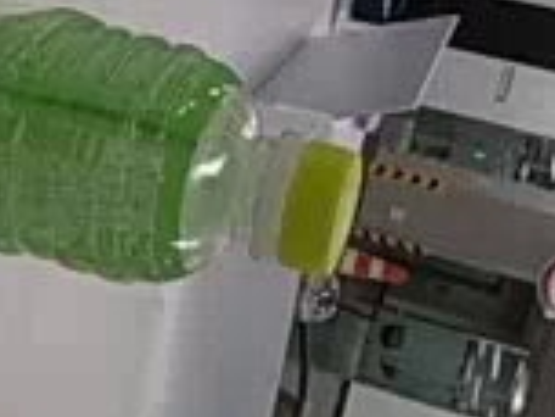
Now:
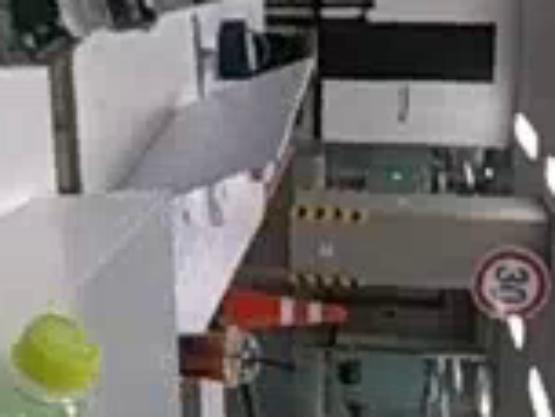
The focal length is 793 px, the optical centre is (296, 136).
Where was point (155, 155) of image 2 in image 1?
[282, 80]
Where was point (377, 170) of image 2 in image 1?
[463, 144]
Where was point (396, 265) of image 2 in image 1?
[462, 242]
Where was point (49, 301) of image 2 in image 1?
hidden
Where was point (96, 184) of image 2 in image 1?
hidden
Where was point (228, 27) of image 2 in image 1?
out of view
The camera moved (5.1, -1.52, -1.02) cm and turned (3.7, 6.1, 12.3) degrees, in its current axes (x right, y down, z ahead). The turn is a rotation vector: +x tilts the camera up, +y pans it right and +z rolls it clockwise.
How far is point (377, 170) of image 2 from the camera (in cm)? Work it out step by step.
Same point in image 1: (463, 144)
Lens distortion: small
Corrected for the turn = (463, 144) rotated by (-3.7, -6.1, -12.3) degrees = (381, 168)
Shift in x = 381 − 377 = 4 px, too small to triangulate
Depth ≈ 1009.2 cm
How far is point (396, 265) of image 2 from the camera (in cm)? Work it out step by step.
Same point in image 1: (462, 242)
Lens distortion: small
Corrected for the turn = (462, 242) rotated by (-3.7, -6.1, -12.3) degrees = (401, 263)
Shift in x = 401 − 396 = 5 px, too small to triangulate
Depth ≈ 795.9 cm
